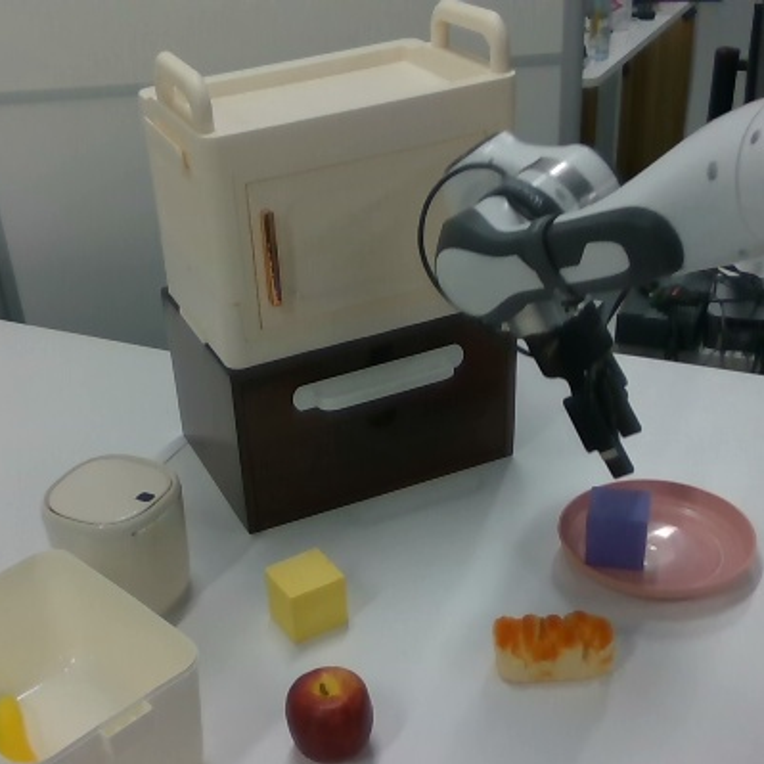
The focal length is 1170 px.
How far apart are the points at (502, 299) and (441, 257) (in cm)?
6.6
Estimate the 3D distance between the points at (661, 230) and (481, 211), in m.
0.195
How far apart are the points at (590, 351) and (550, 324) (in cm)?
4.6
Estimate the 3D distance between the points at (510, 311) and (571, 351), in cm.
15.7
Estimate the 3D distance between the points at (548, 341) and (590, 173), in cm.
18.2
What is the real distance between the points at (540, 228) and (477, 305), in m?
0.107
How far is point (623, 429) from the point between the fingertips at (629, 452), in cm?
4.4
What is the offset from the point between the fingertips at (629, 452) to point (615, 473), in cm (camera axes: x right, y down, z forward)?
-2.7, 2.1, -4.6
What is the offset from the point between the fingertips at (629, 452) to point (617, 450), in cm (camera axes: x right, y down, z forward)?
-2.7, -0.2, -5.5
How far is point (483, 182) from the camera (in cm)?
106.5
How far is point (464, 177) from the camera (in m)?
1.070
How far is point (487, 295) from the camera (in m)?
0.979
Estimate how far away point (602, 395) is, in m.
1.141
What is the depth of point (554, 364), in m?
1.132
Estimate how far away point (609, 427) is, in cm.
112.9
